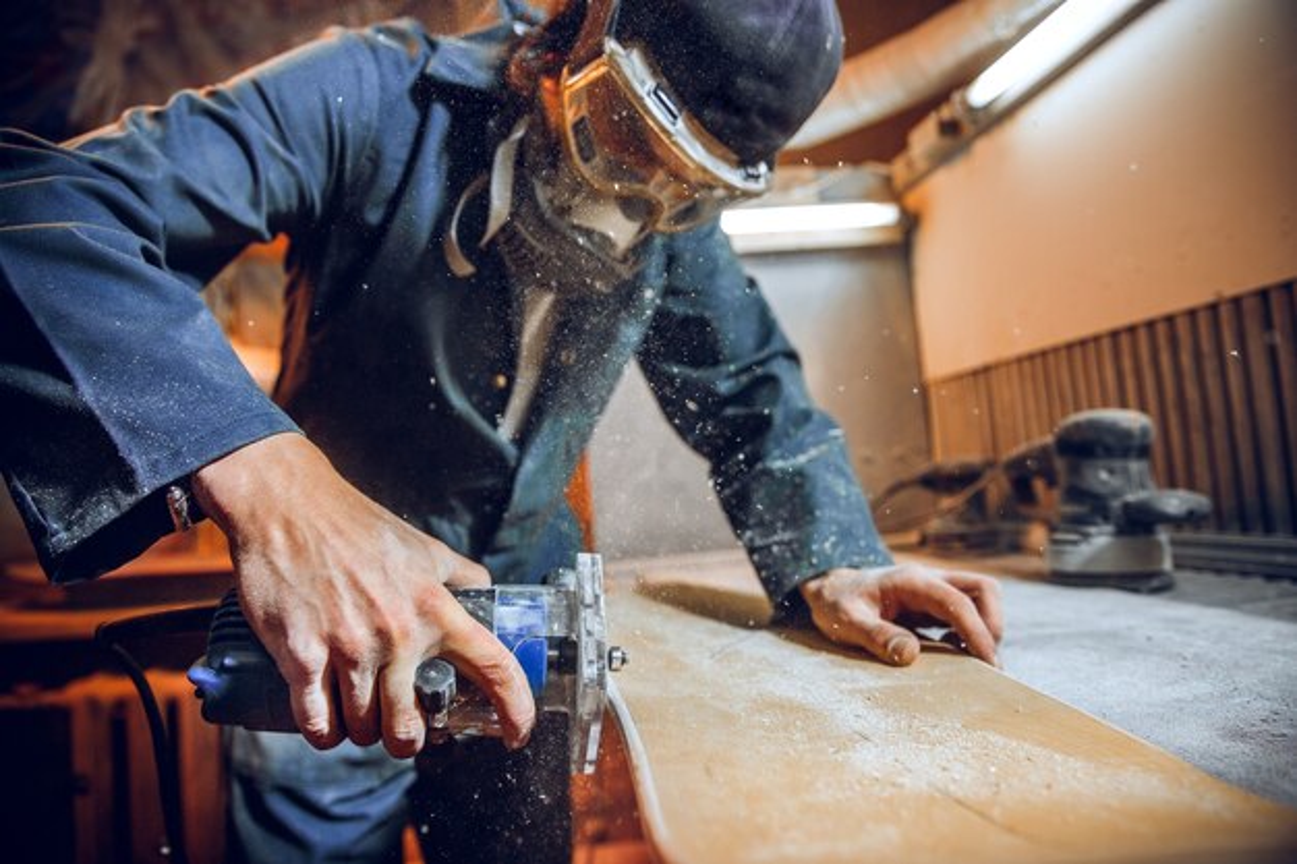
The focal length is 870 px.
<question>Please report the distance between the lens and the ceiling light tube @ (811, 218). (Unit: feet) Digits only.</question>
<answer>8.0</answer>
